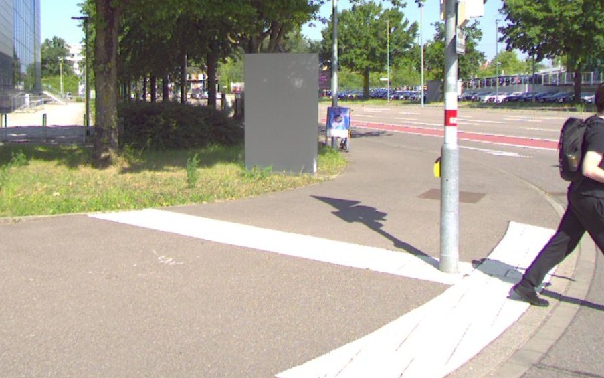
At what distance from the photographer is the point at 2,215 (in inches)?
291

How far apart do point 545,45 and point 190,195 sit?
2180 inches

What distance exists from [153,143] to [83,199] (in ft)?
31.8

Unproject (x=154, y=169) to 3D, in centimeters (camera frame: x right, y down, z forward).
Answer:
(-294, -34, 1303)

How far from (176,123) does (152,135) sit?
2.56ft

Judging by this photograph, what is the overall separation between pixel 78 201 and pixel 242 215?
2161mm

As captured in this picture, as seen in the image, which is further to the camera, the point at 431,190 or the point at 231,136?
the point at 231,136

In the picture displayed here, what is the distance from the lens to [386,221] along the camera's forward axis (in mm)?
8700

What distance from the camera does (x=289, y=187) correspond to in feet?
36.2

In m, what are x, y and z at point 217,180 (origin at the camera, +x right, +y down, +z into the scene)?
(-1.42, -0.12, 11.10)

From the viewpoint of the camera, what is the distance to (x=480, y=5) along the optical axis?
255 inches

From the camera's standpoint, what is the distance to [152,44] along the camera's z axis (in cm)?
3338

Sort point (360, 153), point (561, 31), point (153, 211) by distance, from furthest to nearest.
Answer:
1. point (561, 31)
2. point (360, 153)
3. point (153, 211)

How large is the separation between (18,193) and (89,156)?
4.63m

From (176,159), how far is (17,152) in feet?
13.7

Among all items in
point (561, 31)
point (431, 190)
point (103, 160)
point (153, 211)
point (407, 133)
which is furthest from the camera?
point (561, 31)

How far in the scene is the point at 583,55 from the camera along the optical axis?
55709 millimetres

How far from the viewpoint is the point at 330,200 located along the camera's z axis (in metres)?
9.97

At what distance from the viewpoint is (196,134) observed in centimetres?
1885

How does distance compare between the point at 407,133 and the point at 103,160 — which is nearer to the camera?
the point at 103,160

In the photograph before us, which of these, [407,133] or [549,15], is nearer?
[407,133]

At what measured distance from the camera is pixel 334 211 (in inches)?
360

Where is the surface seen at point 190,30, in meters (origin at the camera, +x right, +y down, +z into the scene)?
(-5.24, -7.19, 30.65)
